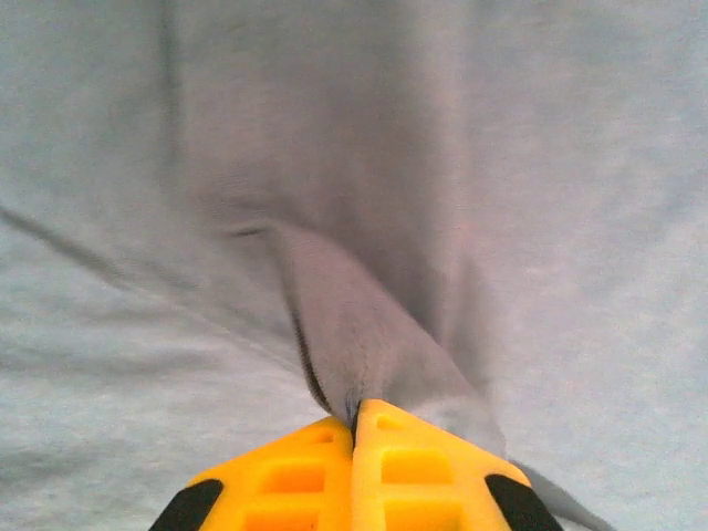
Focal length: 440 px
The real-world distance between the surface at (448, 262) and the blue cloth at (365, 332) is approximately 3.4cm.
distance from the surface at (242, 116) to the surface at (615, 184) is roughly 11.1cm
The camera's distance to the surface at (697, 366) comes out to 17.3cm.
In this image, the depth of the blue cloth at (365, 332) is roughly 11.8cm.
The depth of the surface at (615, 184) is 13.1cm.
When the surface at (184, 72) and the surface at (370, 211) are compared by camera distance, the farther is the surface at (370, 211).
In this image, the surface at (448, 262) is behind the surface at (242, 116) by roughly 2.7cm.
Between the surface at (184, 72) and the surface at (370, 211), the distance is 5.6cm.
